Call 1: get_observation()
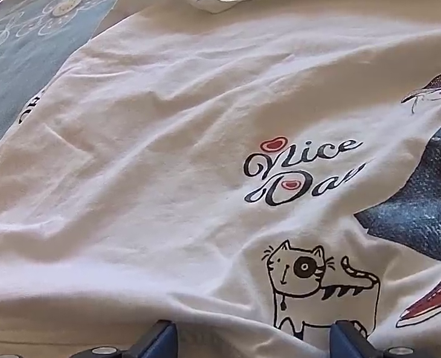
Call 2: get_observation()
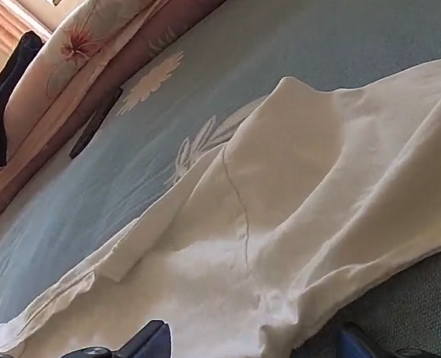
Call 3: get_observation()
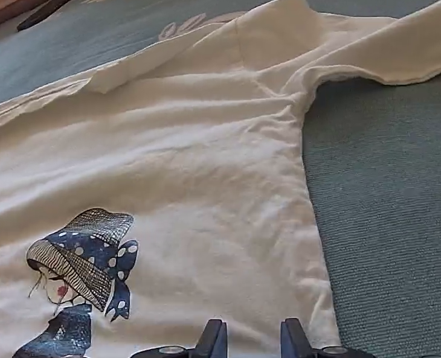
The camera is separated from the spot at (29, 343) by 18.8 centimetres.
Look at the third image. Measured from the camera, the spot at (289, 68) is 29.5 centimetres away.
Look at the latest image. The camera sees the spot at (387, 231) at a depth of 18.3 centimetres.
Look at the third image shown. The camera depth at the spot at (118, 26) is 54.7 centimetres.
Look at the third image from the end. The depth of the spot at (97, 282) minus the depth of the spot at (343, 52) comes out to -11.7 centimetres.
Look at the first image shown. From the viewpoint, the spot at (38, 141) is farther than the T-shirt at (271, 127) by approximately 4.6 centimetres.
